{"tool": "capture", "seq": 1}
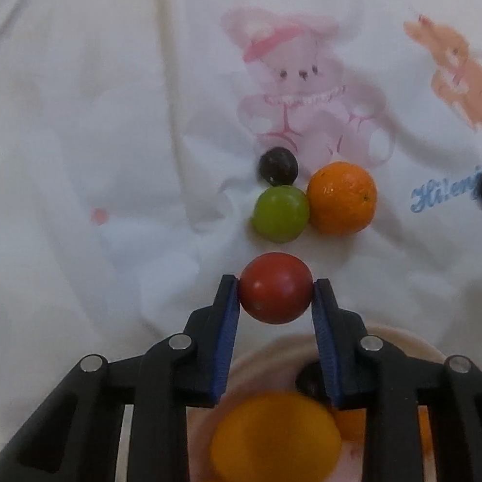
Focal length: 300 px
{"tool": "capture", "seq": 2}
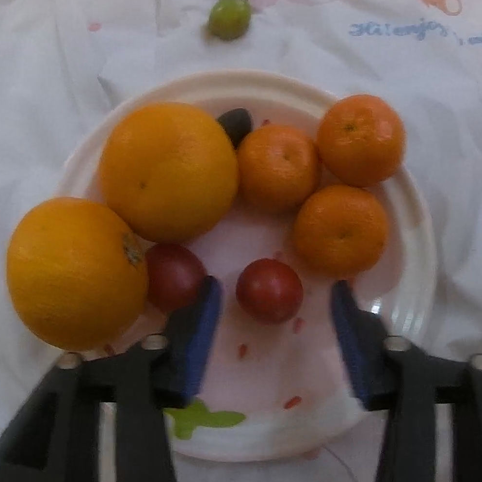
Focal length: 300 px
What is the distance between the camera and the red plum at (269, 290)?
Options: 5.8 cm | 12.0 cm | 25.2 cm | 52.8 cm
12.0 cm
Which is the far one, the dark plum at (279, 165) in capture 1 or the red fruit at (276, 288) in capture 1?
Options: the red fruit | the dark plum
the dark plum
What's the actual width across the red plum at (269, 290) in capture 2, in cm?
3.0 cm.
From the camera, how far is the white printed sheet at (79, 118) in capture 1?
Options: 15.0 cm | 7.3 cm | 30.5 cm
15.0 cm
